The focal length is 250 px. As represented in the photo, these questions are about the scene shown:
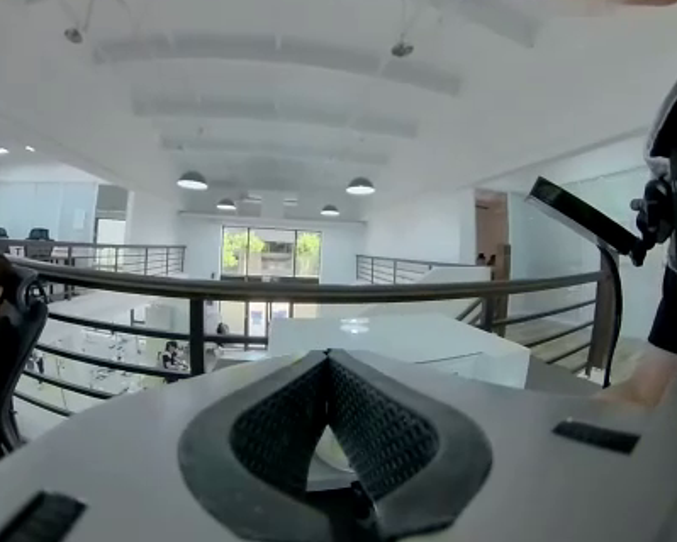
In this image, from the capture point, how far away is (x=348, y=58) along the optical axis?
2.798m

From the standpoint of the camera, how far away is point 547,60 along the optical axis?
183.9cm

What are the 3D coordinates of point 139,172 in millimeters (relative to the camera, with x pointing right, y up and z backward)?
(-4035, 1844, -4127)

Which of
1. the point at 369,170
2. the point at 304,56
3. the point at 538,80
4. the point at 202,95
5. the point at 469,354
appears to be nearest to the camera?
the point at 469,354

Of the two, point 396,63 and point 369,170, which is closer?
point 396,63

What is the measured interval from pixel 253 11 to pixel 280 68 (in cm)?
106.0

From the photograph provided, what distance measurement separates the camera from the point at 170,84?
296.6 centimetres

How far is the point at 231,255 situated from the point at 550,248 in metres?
7.633

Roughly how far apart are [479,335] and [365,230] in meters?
7.295

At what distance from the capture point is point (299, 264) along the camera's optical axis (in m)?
7.612

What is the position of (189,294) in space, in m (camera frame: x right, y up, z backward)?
(-0.646, -0.121, -1.038)

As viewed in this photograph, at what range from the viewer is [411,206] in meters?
5.619

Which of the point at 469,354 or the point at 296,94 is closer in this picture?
the point at 469,354

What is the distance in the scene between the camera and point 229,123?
4.277 metres

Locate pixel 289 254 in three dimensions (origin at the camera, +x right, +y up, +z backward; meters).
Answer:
(-1.449, 0.479, -7.500)

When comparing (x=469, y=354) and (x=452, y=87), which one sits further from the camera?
(x=452, y=87)

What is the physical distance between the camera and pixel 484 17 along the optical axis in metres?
1.683

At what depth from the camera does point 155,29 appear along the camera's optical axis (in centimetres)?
186.7

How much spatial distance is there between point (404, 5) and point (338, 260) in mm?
6422

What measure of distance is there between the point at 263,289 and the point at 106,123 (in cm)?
447.6

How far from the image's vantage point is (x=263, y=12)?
1.934m

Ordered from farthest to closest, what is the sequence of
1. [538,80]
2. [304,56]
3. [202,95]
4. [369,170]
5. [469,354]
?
[369,170] > [202,95] > [304,56] > [538,80] > [469,354]

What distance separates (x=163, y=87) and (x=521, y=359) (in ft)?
16.925
